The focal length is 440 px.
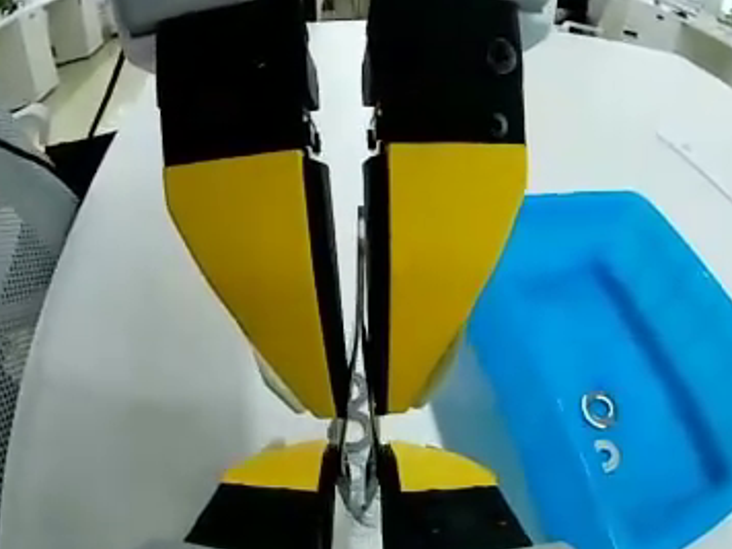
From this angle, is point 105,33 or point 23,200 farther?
point 105,33

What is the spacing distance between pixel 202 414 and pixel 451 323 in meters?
0.144

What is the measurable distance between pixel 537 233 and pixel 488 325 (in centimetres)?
6.5

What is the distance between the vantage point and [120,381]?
178 mm

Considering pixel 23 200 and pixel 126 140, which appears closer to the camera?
pixel 23 200

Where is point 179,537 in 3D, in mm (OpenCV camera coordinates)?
(-70, 101, 132)

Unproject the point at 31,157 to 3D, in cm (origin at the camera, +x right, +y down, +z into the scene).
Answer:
(-23.5, -7.8, 23.0)

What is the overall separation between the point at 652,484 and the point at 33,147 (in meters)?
0.419

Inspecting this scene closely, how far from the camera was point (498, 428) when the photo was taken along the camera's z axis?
17.2cm

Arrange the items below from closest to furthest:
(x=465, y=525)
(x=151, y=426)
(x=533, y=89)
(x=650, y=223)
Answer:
(x=465, y=525)
(x=151, y=426)
(x=650, y=223)
(x=533, y=89)

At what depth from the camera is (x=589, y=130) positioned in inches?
15.21

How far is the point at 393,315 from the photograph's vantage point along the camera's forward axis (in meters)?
0.067

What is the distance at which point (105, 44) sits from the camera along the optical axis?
3.417m

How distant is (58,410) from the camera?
16.2 centimetres

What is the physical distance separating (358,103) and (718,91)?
797mm

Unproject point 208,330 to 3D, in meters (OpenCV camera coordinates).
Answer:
(-0.077, 0.028, 0.204)

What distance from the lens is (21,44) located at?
2047 millimetres

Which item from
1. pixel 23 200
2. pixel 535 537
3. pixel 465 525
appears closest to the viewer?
pixel 465 525

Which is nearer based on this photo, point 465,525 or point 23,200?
point 465,525

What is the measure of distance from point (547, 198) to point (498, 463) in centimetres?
12.6

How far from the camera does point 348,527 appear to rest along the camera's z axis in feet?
0.466

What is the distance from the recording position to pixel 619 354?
19.4 centimetres

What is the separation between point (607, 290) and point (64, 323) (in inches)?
12.12
